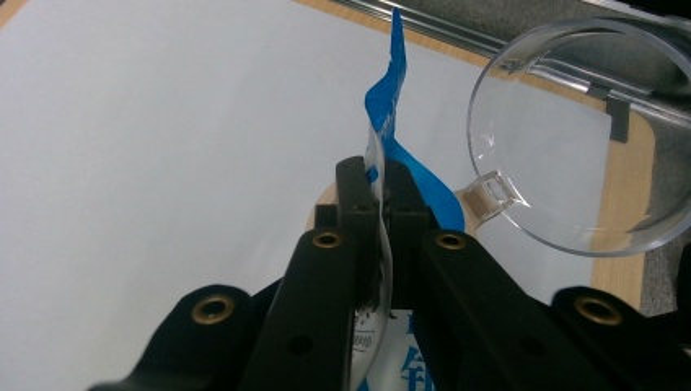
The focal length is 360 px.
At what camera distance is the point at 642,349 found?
2.20 inches

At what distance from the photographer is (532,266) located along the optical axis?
10.10 inches

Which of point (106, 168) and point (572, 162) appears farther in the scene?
point (572, 162)

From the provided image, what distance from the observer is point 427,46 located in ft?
1.043

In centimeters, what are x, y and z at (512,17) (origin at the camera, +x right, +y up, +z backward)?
(54.5, 58.4, -114.6)

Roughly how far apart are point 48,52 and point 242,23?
6.16 inches

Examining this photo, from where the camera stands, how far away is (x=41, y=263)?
0.234 m

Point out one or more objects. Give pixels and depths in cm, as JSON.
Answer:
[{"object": "cup", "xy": [569, 139], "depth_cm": 29.4}]

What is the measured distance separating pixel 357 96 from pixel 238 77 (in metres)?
0.099

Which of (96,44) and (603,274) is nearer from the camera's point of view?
(603,274)

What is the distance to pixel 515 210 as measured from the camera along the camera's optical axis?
0.148m

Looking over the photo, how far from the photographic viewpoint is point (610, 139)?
301 millimetres

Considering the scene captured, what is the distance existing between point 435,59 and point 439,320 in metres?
0.284

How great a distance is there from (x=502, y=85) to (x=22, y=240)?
1.002 ft

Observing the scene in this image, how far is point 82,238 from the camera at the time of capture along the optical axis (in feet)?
0.789

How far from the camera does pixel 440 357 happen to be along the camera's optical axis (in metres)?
0.071

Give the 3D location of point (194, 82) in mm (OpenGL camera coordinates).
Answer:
(-122, 92, -286)

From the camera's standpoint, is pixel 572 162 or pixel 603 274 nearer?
pixel 603 274
